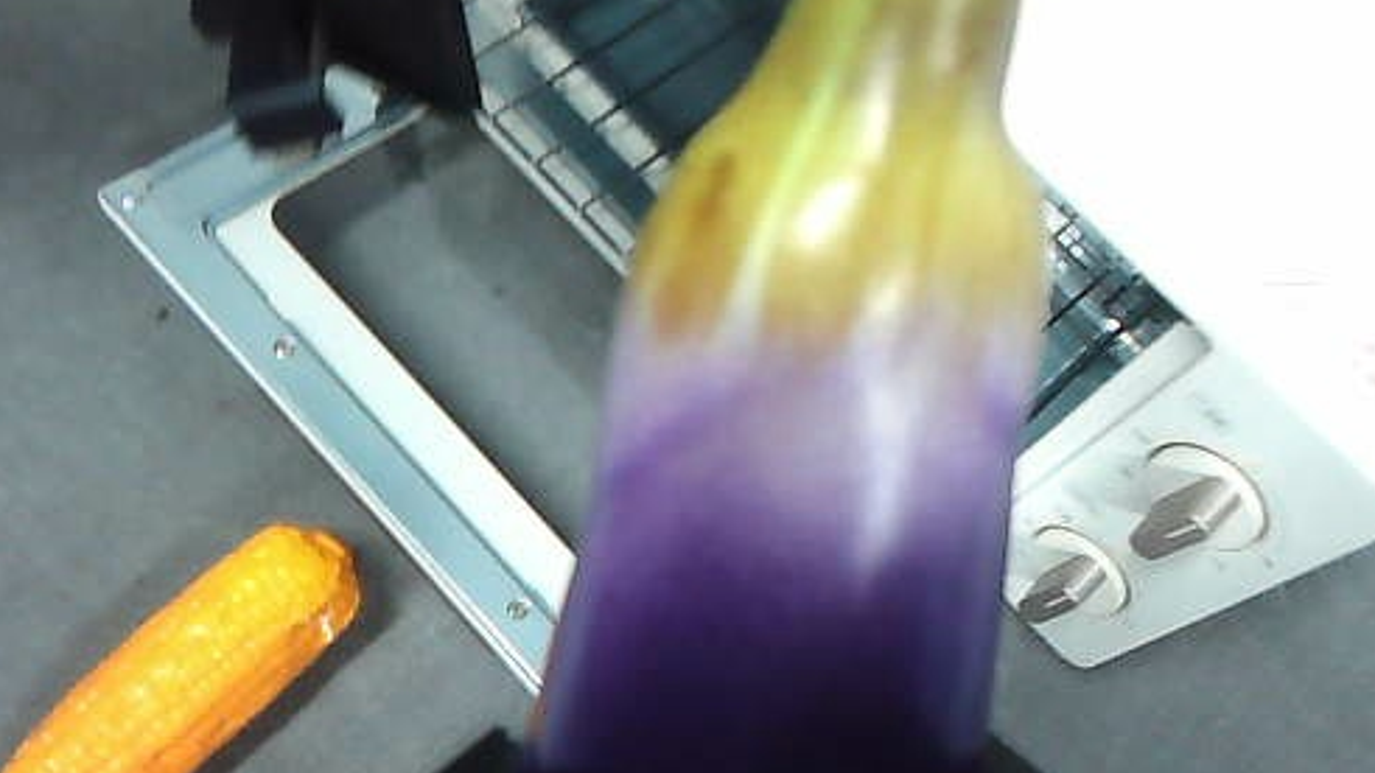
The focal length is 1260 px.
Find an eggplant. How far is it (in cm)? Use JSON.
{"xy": [802, 499], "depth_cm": 9.5}
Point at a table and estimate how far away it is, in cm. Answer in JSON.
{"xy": [35, 441], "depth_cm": 44.1}
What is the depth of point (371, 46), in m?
0.34
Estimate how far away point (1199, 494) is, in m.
0.34
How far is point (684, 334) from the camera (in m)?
0.10
